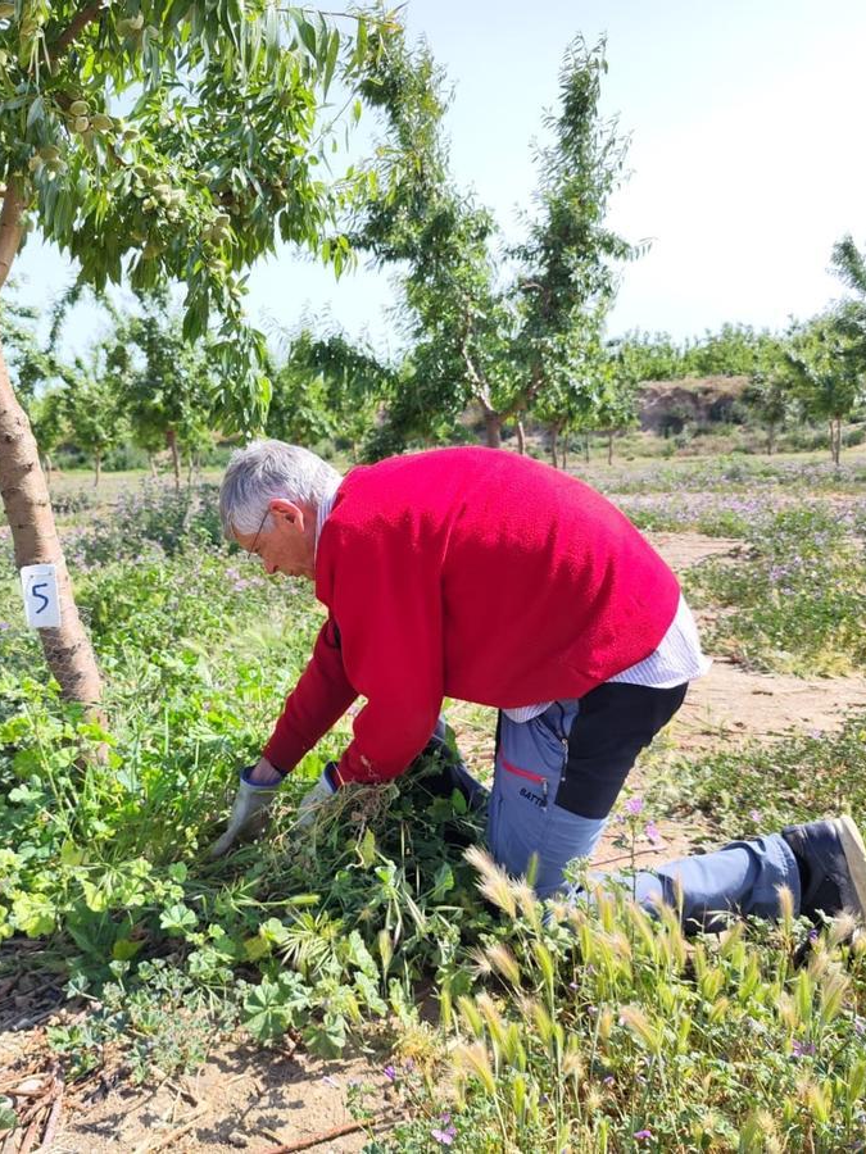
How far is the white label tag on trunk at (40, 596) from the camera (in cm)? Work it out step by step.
Edges: (37, 564), (43, 629)
Actual size ≈ 24.0 cm
Size in the image = √((43 - 37)² + (629 - 564)²) = 65 px
Focal length ≈ 900 px
Depth = focal length × actual size / size in the image = 900 × 24.0 / 65 = 332.3 cm
